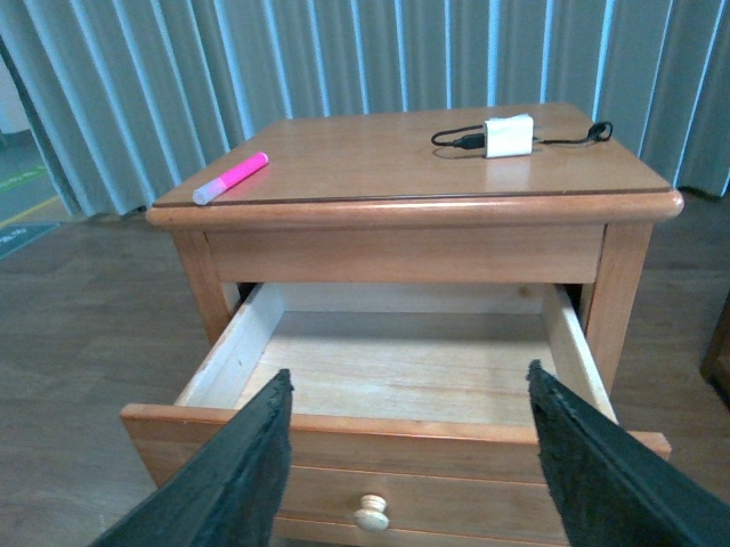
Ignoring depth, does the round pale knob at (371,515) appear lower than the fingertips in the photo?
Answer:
Yes.
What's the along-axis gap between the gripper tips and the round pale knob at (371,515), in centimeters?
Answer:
11.4 cm.
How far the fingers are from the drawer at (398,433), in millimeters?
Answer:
209 mm.
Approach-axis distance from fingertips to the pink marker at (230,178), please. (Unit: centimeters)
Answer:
38.4 cm.
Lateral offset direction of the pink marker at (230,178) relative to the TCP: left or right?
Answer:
Left.
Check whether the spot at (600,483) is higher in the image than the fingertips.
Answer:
No.
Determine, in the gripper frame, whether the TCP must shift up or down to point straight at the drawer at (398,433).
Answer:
Down.
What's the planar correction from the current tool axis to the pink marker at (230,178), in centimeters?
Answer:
Left: 15.0 cm and down: 7.6 cm.
